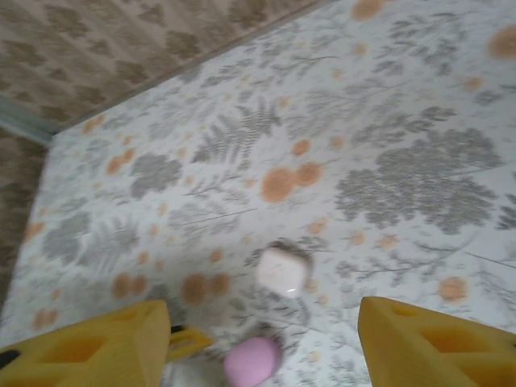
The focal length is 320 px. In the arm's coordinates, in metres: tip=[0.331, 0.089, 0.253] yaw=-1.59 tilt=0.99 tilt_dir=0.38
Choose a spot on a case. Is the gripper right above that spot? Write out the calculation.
Case: pixel (252, 361)
Spot straight below the gripper: (400, 327)
Error right in the image ≈ -0.138 m
Error up in the image ≈ -0.027 m
Image right, in the arm's axes = (cos(yaw), sin(yaw)) = (cos(-1.59), sin(-1.59)) = (-0.019, -1.000)
Image up, in the arm's axes = (-sin(yaw), cos(yaw)) = (1.000, -0.019)
Move = error right · image right + error up · image up = -0.138 · (-0.019, -1.000) + (-0.027) · (1.000, -0.019) = (-0.024, 0.139) m
Goal = tip + move = (0.331, 0.089) + (-0.024, 0.139) = (0.307, 0.228) m
Distance to move = √((-0.024)² + 0.139²) = 0.141 m
Lined up (within 0.02 m)? 0.141 ≥ 0.02, so no
